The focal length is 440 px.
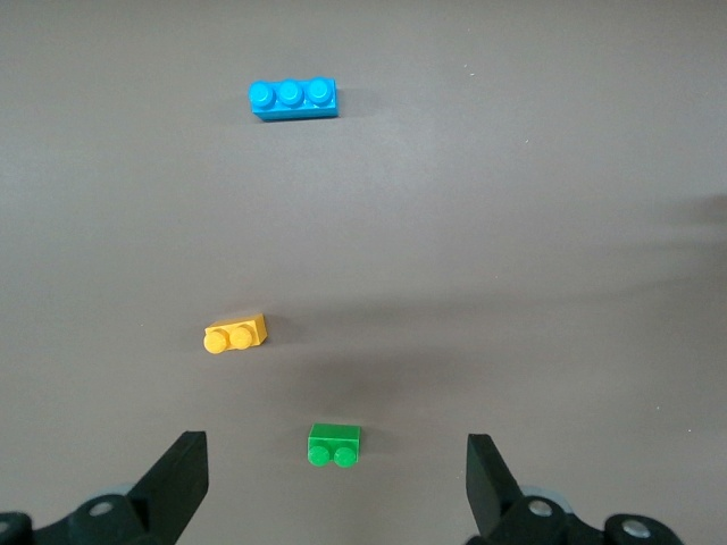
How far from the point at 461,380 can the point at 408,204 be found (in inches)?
9.25

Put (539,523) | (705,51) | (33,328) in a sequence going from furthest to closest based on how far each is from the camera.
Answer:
(33,328) → (705,51) → (539,523)

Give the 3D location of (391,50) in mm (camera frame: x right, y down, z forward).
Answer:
(28, -266, 513)

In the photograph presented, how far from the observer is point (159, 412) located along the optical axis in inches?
22.92

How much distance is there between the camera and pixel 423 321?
557mm

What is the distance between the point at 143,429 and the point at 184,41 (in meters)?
0.496

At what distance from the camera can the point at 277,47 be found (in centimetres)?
51.5

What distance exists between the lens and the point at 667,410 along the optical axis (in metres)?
0.568

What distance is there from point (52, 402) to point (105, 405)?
0.232 feet

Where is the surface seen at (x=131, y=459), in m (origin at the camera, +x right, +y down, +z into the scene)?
(-0.320, 0.247, 0.593)

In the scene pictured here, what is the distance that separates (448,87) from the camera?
1.697 feet

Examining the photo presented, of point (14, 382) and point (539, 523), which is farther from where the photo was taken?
point (14, 382)

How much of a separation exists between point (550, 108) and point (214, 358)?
518 mm

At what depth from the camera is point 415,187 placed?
53.4cm

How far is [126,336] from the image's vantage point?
0.568 metres

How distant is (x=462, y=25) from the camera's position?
1.664 feet

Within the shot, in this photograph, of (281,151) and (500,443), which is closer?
(281,151)
